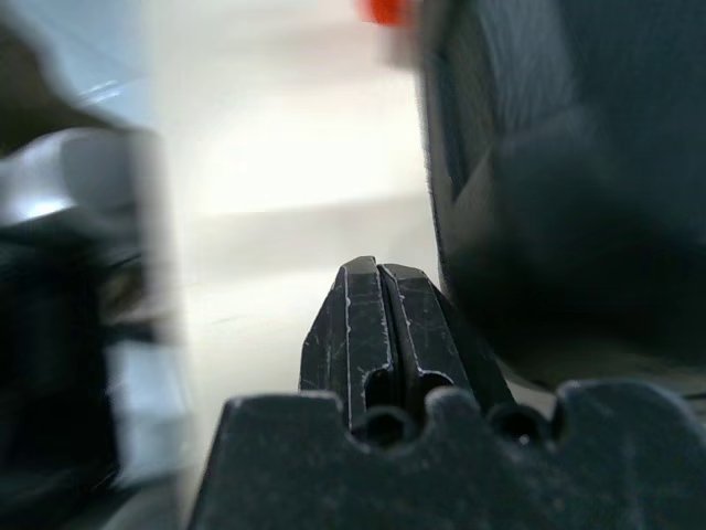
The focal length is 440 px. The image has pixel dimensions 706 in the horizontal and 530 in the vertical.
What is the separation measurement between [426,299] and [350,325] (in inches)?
0.59

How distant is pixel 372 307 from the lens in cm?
7.2

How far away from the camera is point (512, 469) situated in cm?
5.0

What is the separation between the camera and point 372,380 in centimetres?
6.2

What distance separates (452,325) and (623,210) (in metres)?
0.031

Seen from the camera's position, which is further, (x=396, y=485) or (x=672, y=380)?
(x=672, y=380)

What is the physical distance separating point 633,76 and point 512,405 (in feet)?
0.175

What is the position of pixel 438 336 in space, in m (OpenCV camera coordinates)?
(0.014, 0.011, 0.067)

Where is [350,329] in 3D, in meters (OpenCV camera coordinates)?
(0.000, 0.010, 0.066)

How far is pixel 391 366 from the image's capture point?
2.60 inches

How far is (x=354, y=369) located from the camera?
2.41 inches

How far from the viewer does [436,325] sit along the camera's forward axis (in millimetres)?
68

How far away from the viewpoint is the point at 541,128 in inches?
2.87

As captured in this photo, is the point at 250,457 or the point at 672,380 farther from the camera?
the point at 672,380

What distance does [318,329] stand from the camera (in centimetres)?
6.6

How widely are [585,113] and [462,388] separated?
0.048 m

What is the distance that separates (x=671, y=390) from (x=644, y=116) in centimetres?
5.0

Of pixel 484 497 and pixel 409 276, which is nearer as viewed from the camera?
pixel 484 497

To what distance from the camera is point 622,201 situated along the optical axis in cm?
6.5

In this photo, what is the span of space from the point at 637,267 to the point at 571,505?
4.0 centimetres

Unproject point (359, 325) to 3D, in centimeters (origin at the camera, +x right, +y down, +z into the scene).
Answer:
(0.2, 1.0, 6.7)
